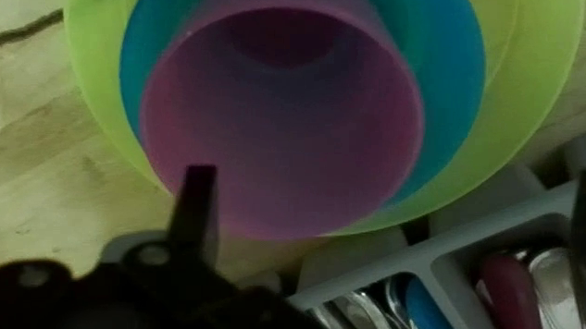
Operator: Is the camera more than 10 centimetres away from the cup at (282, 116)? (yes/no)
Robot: yes
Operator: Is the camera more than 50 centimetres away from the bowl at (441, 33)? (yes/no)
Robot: no
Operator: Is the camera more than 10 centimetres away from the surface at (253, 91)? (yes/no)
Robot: yes
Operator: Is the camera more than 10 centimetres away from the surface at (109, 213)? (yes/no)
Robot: yes
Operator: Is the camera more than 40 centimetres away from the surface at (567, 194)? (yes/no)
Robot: no
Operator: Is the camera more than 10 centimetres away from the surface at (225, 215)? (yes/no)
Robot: yes
